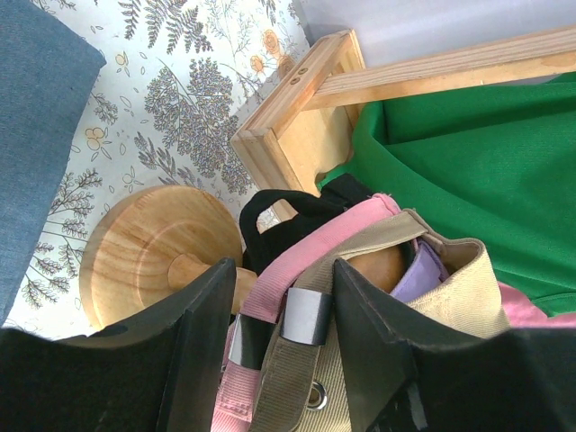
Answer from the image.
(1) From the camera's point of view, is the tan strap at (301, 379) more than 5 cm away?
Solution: yes
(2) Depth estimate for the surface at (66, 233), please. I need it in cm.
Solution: around 25 cm
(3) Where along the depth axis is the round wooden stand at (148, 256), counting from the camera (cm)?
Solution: around 28 cm
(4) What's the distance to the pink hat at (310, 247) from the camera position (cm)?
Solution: around 14 cm
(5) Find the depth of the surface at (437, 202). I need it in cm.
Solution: around 41 cm
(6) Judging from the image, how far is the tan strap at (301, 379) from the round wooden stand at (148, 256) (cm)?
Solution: around 19 cm
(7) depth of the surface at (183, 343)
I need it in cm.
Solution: around 8 cm
